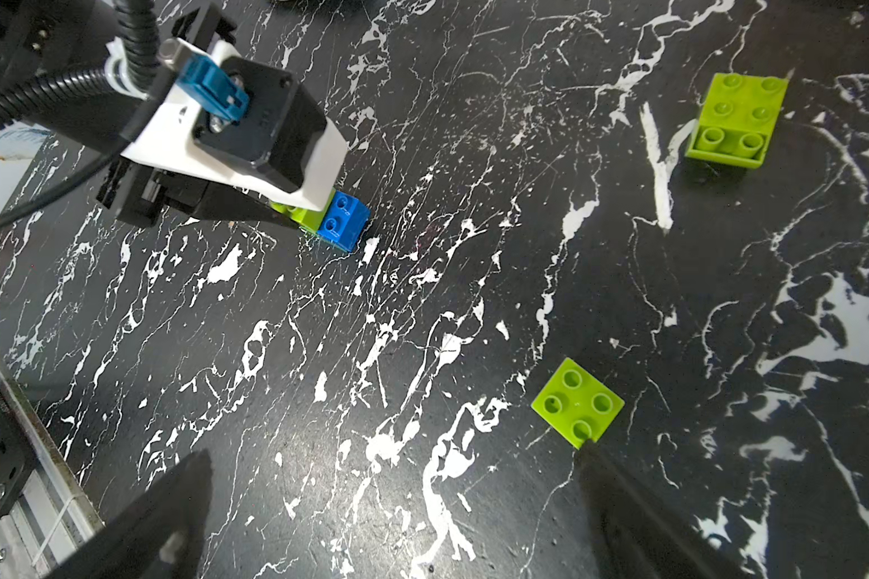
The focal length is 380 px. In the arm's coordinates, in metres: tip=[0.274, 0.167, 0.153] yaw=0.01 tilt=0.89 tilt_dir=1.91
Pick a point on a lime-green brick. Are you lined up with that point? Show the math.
Lime-green brick: pixel (578, 404)
Where the gripper would land, going straight down: (491, 438)
Error right in the image ~ 0.048 m
Error up in the image ~ 0.017 m
Image right, in the arm's axes = (cos(yaw), sin(yaw)) = (cos(0.01), sin(0.01)) = (1.000, 0.010)
Image up, in the arm's axes = (-sin(yaw), cos(yaw)) = (-0.010, 1.000)
Move = error right * image right + error up * image up = 0.048 * (1.000, 0.010) + 0.017 * (-0.010, 1.000) = (0.048, 0.017) m
New position = tip + move = (0.274, 0.167) + (0.048, 0.017) = (0.322, 0.184) m
Distance to move = sqrt(0.048**2 + 0.017**2) = 0.051 m
Lined up (within 0.02 m)? 0.051 >= 0.02, so no
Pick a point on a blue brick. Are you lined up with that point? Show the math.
Blue brick: pixel (347, 214)
Where the gripper would land, going straight down: (491, 438)
Error right in the image ~ -0.085 m
Error up in the image ~ 0.134 m
Image right, in the arm's axes = (cos(yaw), sin(yaw)) = (cos(0.01), sin(0.01)) = (1.000, 0.010)
Image up, in the arm's axes = (-sin(yaw), cos(yaw)) = (-0.010, 1.000)
Move = error right * image right + error up * image up = -0.085 * (1.000, 0.010) + 0.134 * (-0.010, 1.000) = (-0.086, 0.133) m
New position = tip + move = (0.274, 0.167) + (-0.086, 0.133) = (0.188, 0.300) m
Distance to move = sqrt((-0.086)**2 + 0.133**2) = 0.158 m
Lined up (within 0.02 m)? 0.158 >= 0.02, so no
